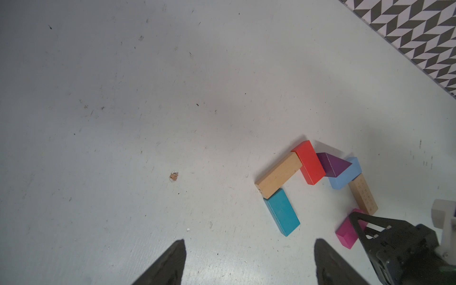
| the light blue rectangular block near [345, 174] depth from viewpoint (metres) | 0.271 |
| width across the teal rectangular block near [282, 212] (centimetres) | 3.2 |
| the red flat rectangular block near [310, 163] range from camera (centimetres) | 24.9 |
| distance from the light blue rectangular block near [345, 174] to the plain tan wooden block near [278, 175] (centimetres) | 12.9 |
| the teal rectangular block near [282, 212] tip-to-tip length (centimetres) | 6.0 |
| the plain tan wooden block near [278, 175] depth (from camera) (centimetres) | 23.3 |
